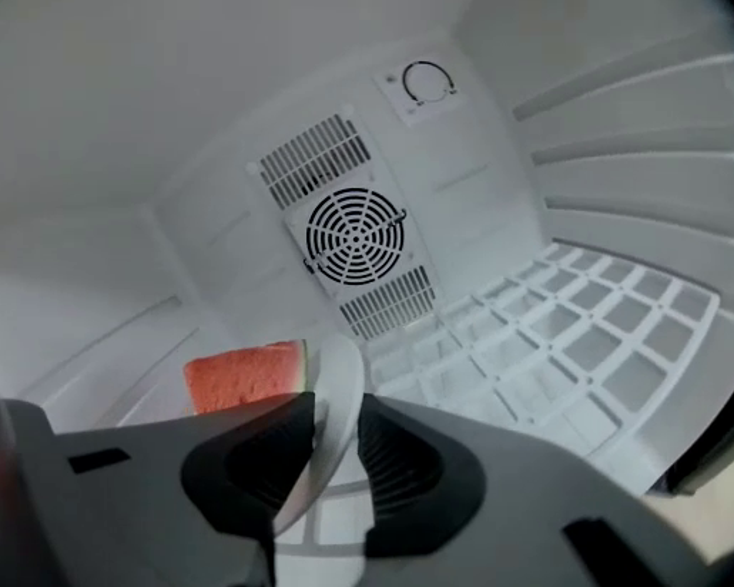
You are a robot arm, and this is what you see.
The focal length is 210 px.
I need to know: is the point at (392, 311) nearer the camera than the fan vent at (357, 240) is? No
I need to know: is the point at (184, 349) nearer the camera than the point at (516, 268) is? Yes
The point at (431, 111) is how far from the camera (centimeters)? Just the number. 15.0
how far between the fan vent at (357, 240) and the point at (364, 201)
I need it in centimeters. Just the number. 3.1
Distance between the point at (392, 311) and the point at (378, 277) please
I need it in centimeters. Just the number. 4.3
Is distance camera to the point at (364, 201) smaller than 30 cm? Yes
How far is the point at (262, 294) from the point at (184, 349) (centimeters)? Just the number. 9.0
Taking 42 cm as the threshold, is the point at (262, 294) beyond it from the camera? No
